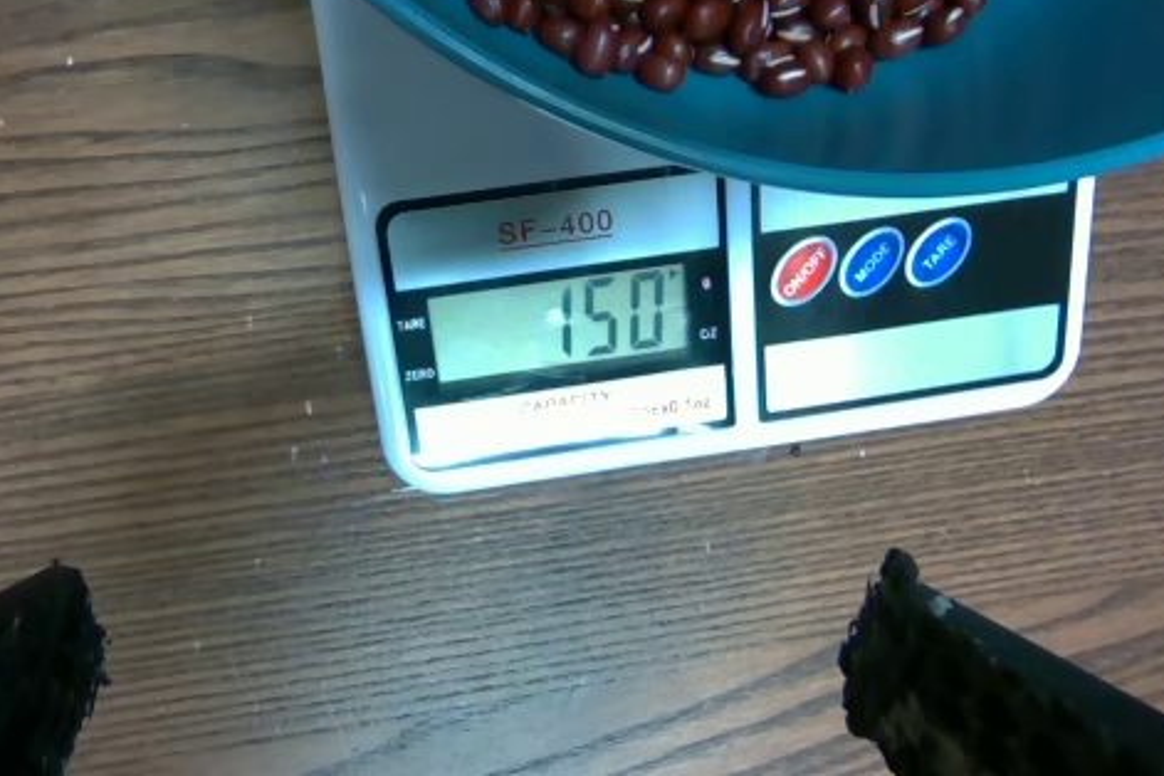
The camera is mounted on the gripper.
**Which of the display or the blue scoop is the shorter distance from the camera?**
the blue scoop

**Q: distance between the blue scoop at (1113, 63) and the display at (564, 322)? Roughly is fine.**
about 4 in

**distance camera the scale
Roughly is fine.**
about 6 in

